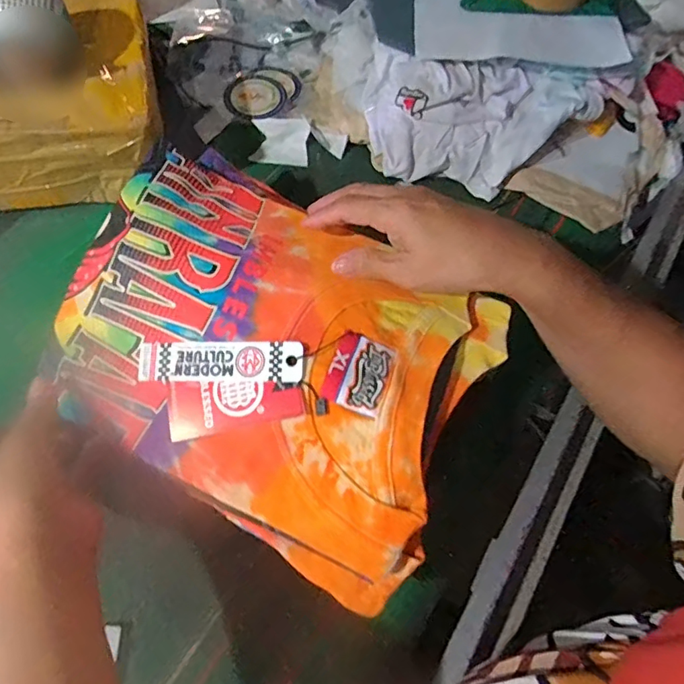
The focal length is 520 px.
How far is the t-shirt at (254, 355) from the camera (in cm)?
36.7
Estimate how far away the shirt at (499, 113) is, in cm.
56.1
